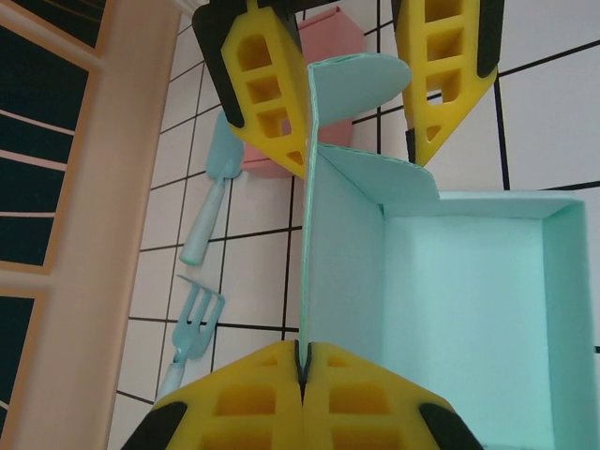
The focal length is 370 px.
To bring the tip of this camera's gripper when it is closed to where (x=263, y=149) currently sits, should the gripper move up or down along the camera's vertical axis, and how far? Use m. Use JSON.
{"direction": "up", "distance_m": 0.062}

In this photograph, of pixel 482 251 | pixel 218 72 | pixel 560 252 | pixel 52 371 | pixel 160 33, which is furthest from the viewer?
pixel 160 33

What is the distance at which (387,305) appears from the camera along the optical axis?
259 mm

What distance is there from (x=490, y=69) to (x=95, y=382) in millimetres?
603

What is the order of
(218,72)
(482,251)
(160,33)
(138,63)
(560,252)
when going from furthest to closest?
1. (160,33)
2. (138,63)
3. (482,251)
4. (560,252)
5. (218,72)

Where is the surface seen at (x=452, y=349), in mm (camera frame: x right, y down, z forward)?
(102, 81, 244)

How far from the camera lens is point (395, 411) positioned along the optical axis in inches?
2.44

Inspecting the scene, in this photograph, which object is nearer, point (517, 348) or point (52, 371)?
point (517, 348)

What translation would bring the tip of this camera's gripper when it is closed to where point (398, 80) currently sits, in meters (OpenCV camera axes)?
(0.028, -0.077, 0.013)

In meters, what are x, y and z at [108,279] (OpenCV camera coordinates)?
(-0.286, 0.079, 0.556)

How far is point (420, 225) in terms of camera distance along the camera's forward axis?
25.9 cm

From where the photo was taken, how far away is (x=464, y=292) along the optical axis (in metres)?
0.25

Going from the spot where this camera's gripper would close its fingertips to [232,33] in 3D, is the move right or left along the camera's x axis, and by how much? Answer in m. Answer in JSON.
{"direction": "left", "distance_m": 0.022}

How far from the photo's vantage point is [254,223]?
0.42 meters

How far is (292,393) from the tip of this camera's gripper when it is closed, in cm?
2.7

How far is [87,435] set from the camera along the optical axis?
0.51m

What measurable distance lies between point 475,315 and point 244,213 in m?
0.27

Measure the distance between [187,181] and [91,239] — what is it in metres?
0.17

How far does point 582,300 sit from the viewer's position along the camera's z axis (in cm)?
19.9

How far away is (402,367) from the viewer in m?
0.25

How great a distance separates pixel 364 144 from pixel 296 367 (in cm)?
29.8

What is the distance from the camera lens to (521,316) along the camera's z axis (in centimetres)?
23.1

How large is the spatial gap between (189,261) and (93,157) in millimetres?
272

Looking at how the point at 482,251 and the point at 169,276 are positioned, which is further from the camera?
the point at 169,276

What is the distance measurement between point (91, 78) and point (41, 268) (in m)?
0.30

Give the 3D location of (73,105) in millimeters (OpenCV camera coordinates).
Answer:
(-337, -182, 550)
